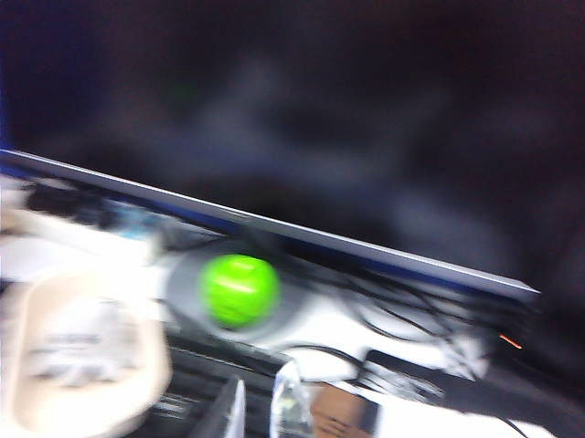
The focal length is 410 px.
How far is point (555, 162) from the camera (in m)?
0.346
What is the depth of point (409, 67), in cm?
34.5
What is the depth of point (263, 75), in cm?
38.4
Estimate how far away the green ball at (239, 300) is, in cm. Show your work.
Actual size ≈ 8.5 cm
Endpoints: (239, 255), (239, 329)
Size in the image = 329 - 255 = 74 px
Distance = focal length * actual size / size in the image = 410 * 8.5 / 74 = 47.1 cm
